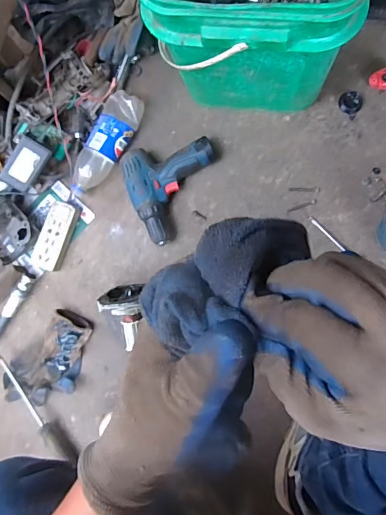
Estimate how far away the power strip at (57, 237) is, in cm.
81.7
